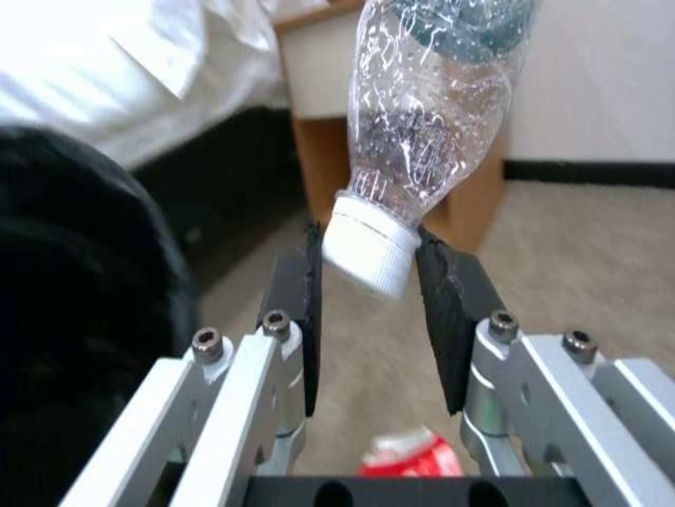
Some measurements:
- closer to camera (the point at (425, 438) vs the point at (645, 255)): the point at (425, 438)
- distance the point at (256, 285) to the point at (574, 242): 751 millimetres
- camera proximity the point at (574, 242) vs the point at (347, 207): the point at (347, 207)
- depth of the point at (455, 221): 667 millimetres
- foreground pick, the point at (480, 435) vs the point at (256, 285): the point at (480, 435)
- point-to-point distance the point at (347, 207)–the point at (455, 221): 596 millimetres
